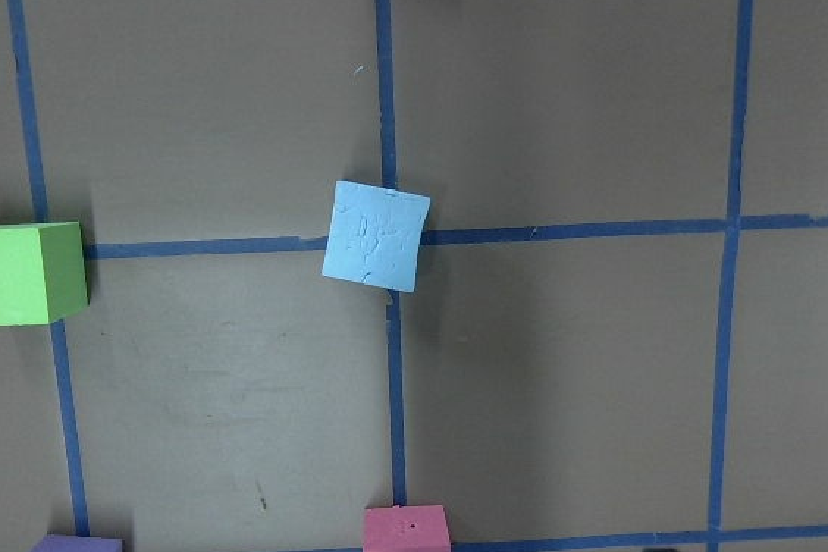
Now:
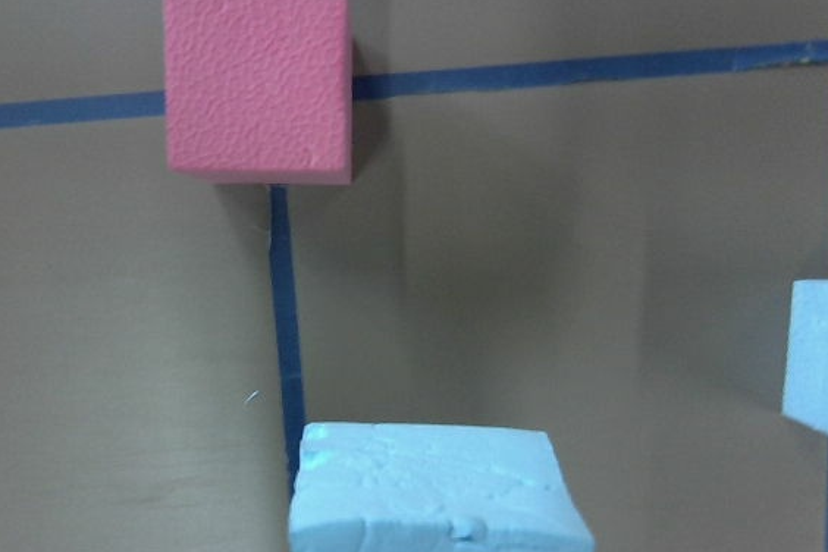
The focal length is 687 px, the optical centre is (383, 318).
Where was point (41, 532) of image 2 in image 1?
[205, 153]
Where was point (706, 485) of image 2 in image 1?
[664, 131]
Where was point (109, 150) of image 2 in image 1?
out of view
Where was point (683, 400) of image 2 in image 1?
[650, 67]
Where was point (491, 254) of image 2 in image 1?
out of view
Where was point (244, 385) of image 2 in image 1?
[350, 46]
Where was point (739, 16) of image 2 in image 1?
out of view
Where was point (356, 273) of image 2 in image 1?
out of view
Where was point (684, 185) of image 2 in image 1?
out of view
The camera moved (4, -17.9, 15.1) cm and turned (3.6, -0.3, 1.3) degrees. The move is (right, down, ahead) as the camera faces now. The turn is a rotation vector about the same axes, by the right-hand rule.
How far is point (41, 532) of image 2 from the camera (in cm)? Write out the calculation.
Same point in image 1: (205, 153)
Lens distortion: small
With the camera's turn undone = (205, 153) rotated by (-3.6, 0.3, -1.3) degrees = (208, 202)
Disparity in y = 202 − 532 = -330 px
Pixels from centre = 202 − 318 = -116 px
Depth = (focal length × move down − pixels from centre × move ahead) / disparity = (687 × (-17.9) − (-116) × 15.1) / (-330) = (-12297.3 − (-1751.6)) / (-330) = -10545.7 / (-330) = 32.0 cm
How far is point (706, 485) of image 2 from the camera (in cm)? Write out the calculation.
Same point in image 1: (664, 131)
Lens distortion: small
With the camera's turn undone = (664, 131) rotated by (-3.6, 0.3, -1.3) degrees = (660, 170)
Disparity in y = 170 − 485 = -315 px
Pixels from centre = 170 − 318 = -148 px
Depth = (focal length × move down − pixels from centre × move ahead) / disparity = (687 × (-17.9) − (-148) × 15.1) / (-315) = (-12297.3 − (-2234.8)) / (-315) = -10062.5 / (-315) = 31.9 cm
